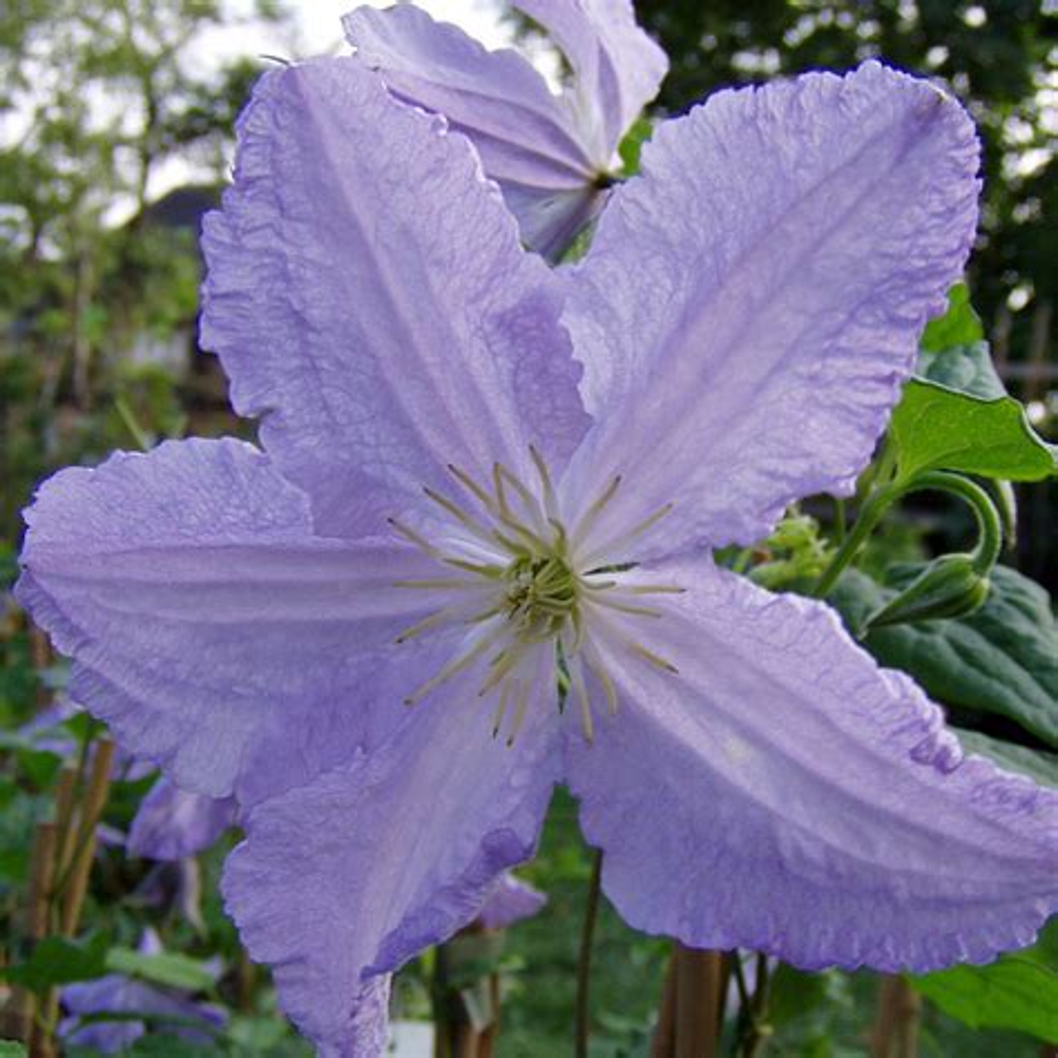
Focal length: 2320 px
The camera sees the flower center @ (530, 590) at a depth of 266 mm.
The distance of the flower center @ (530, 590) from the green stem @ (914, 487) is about 55 mm.
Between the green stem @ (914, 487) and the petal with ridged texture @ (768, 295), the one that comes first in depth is the petal with ridged texture.
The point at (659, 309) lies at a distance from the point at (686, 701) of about 43 mm.
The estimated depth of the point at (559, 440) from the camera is 262 mm.
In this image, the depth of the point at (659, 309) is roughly 249 mm.
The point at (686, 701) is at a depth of 254 mm.
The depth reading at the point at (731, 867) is 245 mm.
